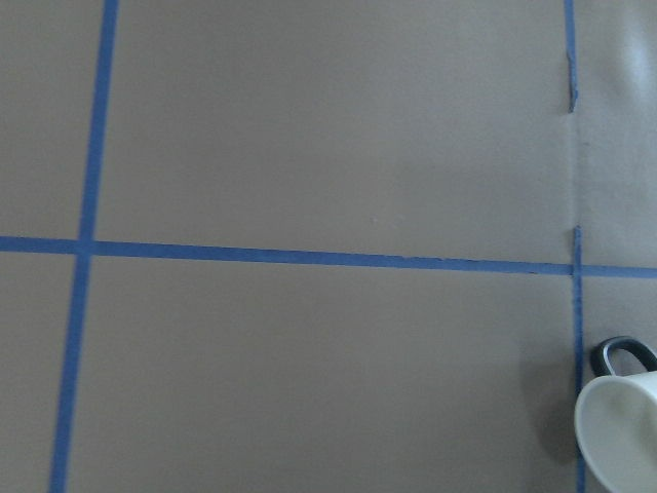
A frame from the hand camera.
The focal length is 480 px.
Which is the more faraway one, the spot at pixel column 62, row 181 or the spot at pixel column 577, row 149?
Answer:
the spot at pixel column 577, row 149
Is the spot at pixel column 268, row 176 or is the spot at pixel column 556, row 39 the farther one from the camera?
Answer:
the spot at pixel column 556, row 39
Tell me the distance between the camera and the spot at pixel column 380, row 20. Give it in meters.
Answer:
0.404 m
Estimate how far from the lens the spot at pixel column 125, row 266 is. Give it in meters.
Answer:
0.333 m
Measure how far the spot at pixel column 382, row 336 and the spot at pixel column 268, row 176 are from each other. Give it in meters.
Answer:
0.153 m
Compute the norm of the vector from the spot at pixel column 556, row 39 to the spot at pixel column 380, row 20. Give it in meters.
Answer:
0.178 m
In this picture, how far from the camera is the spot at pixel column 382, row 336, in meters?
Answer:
0.375 m
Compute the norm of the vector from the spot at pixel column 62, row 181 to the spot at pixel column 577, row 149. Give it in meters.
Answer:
0.433 m
